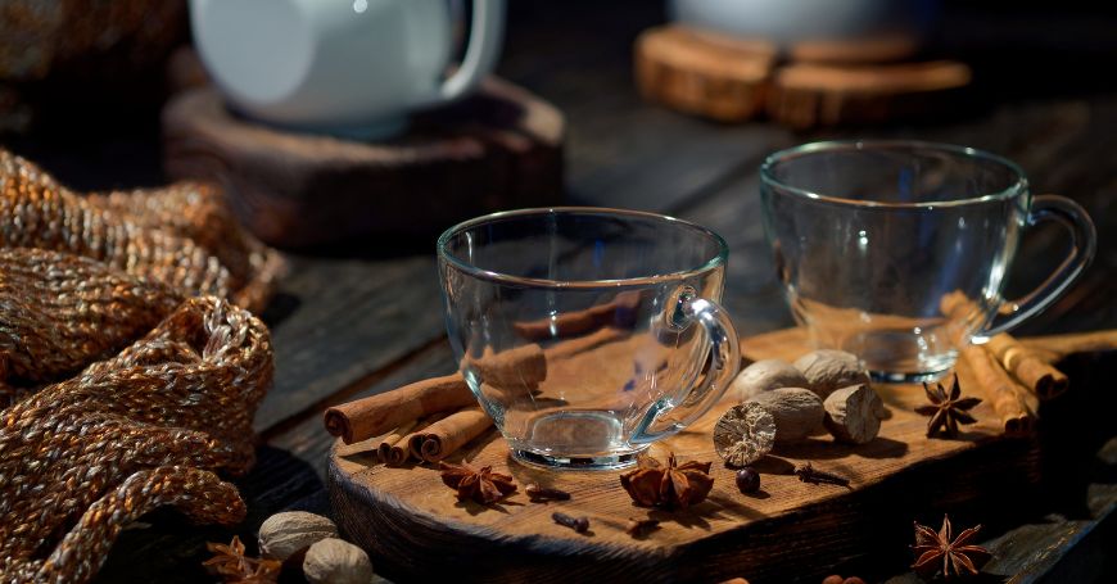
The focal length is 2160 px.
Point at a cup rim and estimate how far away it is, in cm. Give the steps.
Location: (578, 284)
Edges: (437, 245), (727, 250)
Apparent size = √((727 - 437)² + (250 - 245)²) = 290 px
Real size ≈ 8.9 cm
Depth = focal length · real size / apparent size = 2160 · 8.9 / 290 = 66.3 cm
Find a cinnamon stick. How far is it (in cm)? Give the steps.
Location: (397, 407)
Edges: (326, 428), (467, 386)
Apparent size = √((467 - 326)² + (428 - 386)²) = 147 px
Real size ≈ 4.8 cm
Depth = focal length · real size / apparent size = 2160 · 4.8 / 147 = 70.5 cm
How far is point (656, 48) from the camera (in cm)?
131.3
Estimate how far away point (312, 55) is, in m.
0.974
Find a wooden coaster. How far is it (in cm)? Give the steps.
Location: (371, 175)
Edges: (167, 171), (560, 163)
Apparent size = √((560 - 167)² + (171 - 163)²) = 393 px
Real size ≈ 18.1 cm
Depth = focal length · real size / apparent size = 2160 · 18.1 / 393 = 99.5 cm
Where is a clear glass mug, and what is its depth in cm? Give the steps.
Location: (907, 248)
Edges: (765, 230), (1084, 266)
Apparent size = √((1084 - 765)² + (266 - 230)²) = 321 px
Real size ≈ 11.4 cm
Depth = focal length · real size / apparent size = 2160 · 11.4 / 321 = 76.7 cm
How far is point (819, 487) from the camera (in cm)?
67.0
